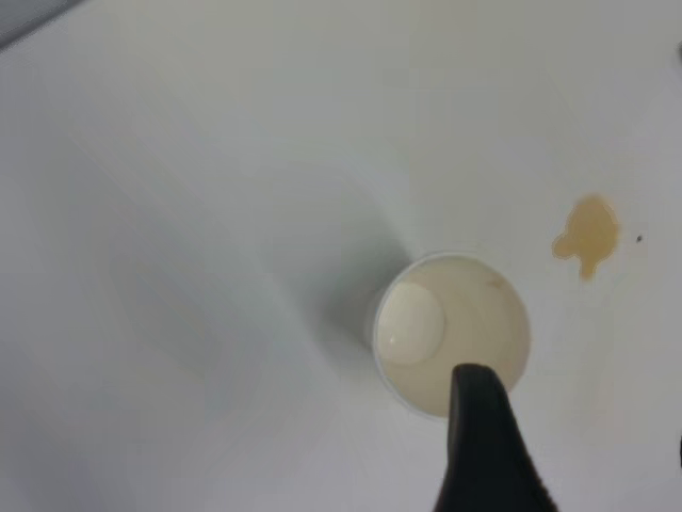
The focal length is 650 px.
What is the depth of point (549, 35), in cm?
47.4
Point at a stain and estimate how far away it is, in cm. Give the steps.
Location: (588, 239)
Endpoints: (570, 258), (611, 208)
Size in pixels = √((611 - 570)² + (258 - 208)²) = 65 px
True size ≈ 4.7 cm
Depth = focal length × true size / size in pixels = 650 × 4.7 / 65 = 47.0 cm
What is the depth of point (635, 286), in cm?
48.4
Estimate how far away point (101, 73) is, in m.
0.43
